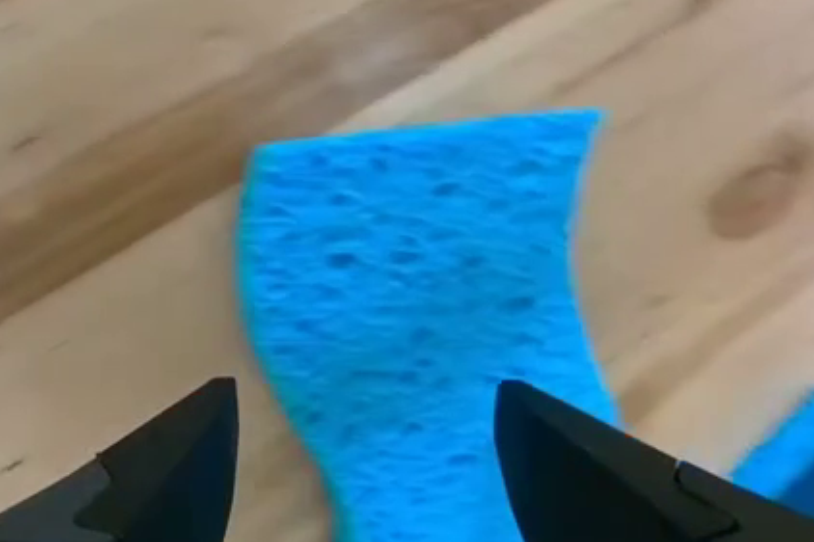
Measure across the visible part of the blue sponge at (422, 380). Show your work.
Actual size ≈ 6.8 cm
Edges: (274, 388), (596, 371)
Size in pixels = sqrt((596 - 274)^2 + (388 - 371)^2) = 322 px
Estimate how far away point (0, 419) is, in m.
0.11
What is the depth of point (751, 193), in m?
0.15
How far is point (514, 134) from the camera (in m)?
0.12
